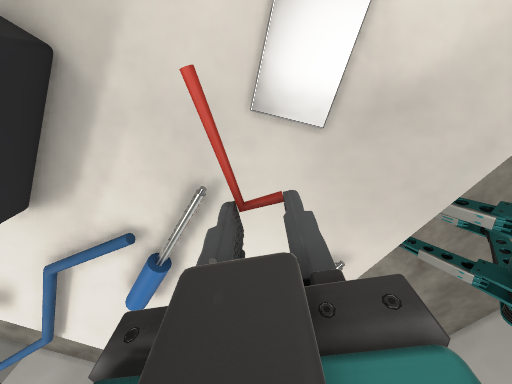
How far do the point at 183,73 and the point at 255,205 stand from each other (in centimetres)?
8.8

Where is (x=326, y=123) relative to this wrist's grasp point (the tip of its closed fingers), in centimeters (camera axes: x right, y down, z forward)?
(8.9, -10.6, 12.4)

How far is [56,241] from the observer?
37.9 cm

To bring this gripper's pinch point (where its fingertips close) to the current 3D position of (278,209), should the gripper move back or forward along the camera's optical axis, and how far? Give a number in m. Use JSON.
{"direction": "forward", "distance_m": 0.187}

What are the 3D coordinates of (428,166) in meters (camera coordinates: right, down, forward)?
(0.252, -0.037, 0.309)

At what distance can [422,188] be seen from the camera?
12.82 inches

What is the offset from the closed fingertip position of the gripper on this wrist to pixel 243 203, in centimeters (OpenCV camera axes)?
(-1.3, -0.7, -1.0)

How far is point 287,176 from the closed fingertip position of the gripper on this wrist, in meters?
0.170

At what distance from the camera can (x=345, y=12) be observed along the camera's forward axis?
0.221m

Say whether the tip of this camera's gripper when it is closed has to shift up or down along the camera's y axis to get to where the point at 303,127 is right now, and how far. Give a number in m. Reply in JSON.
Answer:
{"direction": "up", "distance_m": 0.101}

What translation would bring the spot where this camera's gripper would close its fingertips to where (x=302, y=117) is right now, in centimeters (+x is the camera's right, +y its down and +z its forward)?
(5.5, -11.0, 11.3)

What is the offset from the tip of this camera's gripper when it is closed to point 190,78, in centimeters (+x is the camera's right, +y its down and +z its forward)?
(-3.9, -7.4, -4.7)

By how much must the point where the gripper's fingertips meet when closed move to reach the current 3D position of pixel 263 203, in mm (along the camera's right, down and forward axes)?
(0, -7, -12)

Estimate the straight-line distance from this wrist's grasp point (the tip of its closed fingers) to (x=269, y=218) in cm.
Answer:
19.9

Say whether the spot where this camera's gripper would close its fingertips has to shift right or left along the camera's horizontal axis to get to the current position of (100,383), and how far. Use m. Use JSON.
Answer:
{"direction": "left", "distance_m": 0.046}

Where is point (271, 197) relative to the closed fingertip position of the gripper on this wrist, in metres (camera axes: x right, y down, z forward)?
(0.006, -0.011, -0.013)

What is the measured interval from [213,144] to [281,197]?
5.6 cm

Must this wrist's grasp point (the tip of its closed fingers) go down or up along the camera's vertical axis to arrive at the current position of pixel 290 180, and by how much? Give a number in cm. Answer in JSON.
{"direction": "up", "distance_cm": 3.2}

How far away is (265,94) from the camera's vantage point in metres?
0.258
